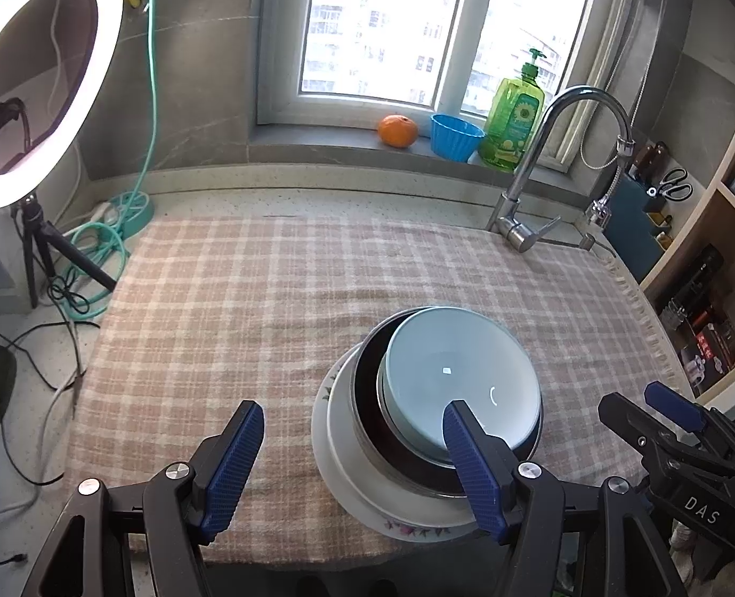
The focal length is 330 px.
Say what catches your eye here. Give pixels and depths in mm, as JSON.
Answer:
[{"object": "dark bowl", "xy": [368, 391], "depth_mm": 193}, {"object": "countertop", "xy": [306, 195], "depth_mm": 569}]

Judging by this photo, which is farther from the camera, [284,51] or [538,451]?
[284,51]

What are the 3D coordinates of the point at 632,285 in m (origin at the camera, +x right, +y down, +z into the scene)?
(0.582, -0.040, 0.544)

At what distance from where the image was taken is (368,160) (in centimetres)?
57.3

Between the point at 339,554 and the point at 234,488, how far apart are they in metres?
0.200

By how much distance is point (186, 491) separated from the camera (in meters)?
0.064

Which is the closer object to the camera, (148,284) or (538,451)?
(538,451)

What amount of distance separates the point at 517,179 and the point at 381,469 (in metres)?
0.472

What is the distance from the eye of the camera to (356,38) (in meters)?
0.501

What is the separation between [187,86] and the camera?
1.305 feet

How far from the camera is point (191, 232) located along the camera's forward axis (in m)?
0.414

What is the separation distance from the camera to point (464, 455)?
9.1cm

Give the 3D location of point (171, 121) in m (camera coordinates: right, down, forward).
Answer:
(-0.336, -0.318, 0.437)

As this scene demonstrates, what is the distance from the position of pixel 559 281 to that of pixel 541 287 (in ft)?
0.190

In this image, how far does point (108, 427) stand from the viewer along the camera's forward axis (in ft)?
0.739

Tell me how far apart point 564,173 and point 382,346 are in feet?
2.730

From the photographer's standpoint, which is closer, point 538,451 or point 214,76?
point 538,451

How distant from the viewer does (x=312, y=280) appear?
387 mm
